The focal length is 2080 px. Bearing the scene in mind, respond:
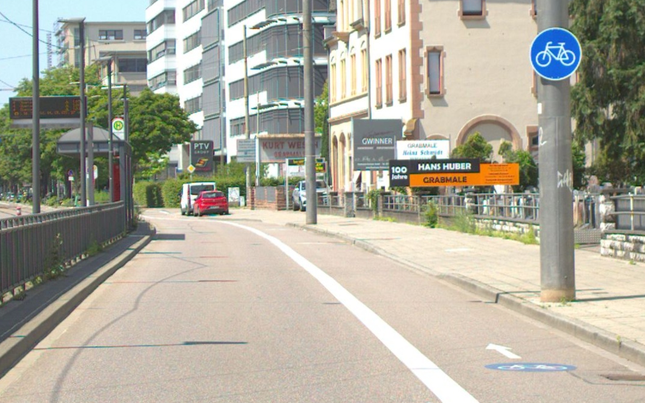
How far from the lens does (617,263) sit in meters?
33.6

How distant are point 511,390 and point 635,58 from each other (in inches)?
1343

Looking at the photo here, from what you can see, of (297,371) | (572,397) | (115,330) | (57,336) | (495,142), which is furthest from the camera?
(495,142)

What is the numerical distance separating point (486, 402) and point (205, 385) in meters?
2.35

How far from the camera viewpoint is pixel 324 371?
16755 millimetres

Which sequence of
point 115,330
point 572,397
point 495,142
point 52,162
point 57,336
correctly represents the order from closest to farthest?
point 572,397 < point 57,336 < point 115,330 < point 52,162 < point 495,142

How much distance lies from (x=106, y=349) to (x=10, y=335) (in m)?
0.88

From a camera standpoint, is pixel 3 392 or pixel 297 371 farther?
pixel 297 371

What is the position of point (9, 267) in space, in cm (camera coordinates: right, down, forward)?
(-344, 73, 2277)

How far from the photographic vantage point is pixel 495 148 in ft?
254

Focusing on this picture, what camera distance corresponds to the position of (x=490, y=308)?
83.3 ft

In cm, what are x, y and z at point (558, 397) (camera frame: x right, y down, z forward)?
(170, 140, 1501)

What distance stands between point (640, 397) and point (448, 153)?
63962 millimetres

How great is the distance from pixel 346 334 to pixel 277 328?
113 centimetres

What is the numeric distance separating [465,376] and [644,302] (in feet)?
26.1

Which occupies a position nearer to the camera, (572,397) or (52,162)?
(572,397)

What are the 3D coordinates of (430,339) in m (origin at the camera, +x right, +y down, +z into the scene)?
(1.06, 1.35, 20.51)

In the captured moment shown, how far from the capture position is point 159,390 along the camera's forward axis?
15247 mm

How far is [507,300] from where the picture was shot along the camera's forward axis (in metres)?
26.7

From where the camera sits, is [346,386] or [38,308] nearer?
[346,386]

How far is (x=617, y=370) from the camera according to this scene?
17.3 metres

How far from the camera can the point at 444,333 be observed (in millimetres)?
21318

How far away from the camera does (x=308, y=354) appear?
18.6 meters
